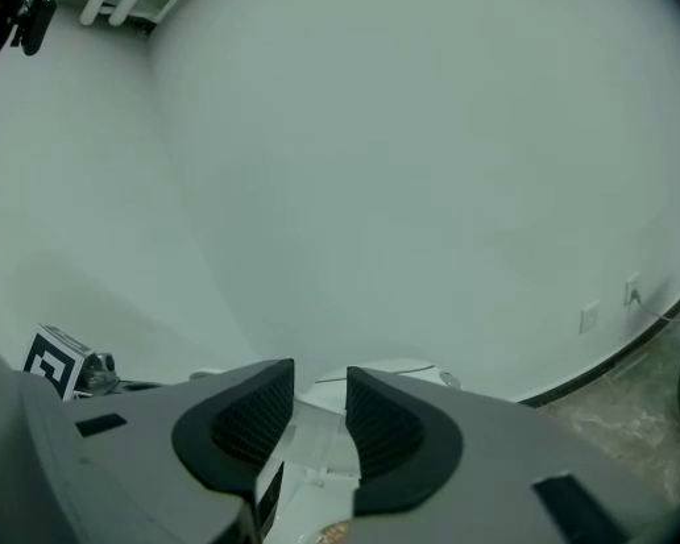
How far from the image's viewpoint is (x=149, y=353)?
412mm

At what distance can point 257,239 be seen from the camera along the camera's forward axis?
57.1 centimetres

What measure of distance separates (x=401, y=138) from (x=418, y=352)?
1.820ft

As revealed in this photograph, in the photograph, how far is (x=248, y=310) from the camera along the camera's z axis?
67.7 centimetres

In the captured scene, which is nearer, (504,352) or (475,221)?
(475,221)

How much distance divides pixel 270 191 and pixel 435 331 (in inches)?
23.38

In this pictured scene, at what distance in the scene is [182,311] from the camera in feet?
1.825

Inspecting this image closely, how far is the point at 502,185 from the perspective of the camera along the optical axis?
0.353m

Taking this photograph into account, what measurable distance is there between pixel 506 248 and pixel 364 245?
34.2 cm

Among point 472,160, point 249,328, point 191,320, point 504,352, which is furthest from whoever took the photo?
point 249,328

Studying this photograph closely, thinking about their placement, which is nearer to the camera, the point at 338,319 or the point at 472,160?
the point at 472,160

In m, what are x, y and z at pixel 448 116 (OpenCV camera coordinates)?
(0.243, -0.337, 0.340)

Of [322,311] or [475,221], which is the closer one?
[475,221]

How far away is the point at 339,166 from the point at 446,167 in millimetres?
244

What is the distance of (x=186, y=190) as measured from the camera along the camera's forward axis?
0.590 metres

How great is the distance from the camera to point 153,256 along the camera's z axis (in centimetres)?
50.4

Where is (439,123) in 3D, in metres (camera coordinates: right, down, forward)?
(0.222, -0.323, 0.351)

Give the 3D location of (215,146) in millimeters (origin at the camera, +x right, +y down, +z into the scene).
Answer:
(-399, -410, 510)

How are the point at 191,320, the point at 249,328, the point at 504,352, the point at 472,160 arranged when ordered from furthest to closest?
the point at 249,328 > the point at 191,320 > the point at 504,352 > the point at 472,160

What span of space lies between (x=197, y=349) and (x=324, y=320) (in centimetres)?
45.9

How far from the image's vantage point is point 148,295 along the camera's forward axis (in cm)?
45.9

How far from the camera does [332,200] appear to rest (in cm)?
47.5

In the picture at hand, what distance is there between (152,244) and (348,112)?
0.725 m
